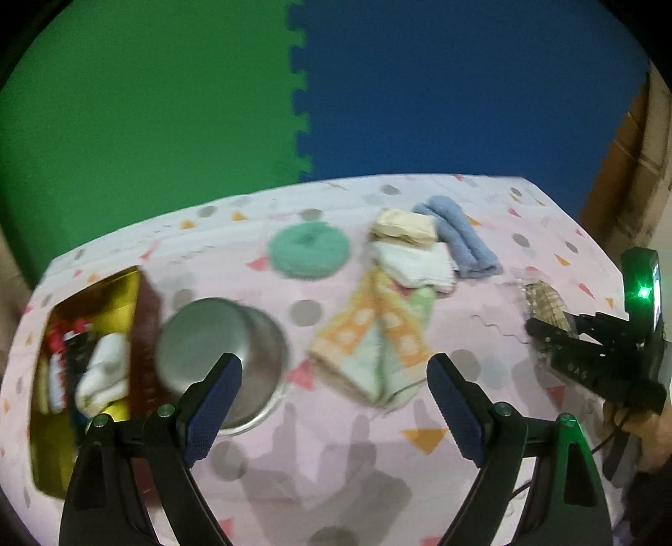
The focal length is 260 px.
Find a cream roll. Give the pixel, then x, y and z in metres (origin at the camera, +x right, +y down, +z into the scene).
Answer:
[405, 225], at (0.070, -0.059, 0.242)

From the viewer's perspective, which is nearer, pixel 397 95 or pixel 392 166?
pixel 397 95

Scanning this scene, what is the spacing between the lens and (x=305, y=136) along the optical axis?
14.48 inches

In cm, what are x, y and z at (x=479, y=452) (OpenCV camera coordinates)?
(4.3, 5.0, 5.6)

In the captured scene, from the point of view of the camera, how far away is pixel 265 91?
297 millimetres

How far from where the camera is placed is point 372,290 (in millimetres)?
221

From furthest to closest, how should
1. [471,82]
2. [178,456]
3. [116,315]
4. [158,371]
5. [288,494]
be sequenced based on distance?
[471,82] > [116,315] > [158,371] > [288,494] > [178,456]

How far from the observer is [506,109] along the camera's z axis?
356mm

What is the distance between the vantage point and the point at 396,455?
0.494 feet

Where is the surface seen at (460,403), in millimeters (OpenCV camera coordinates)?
(43, 40, 74)

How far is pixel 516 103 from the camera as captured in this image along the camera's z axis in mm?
343

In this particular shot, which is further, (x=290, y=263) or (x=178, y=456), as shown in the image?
(x=290, y=263)

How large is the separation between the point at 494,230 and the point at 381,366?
295mm

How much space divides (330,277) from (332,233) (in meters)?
0.049

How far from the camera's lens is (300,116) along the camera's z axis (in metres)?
0.342

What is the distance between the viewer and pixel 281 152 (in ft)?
1.238

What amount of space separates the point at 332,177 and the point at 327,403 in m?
0.375

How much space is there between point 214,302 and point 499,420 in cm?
20.3

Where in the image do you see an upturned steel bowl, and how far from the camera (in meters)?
(202, 338), 0.172 meters
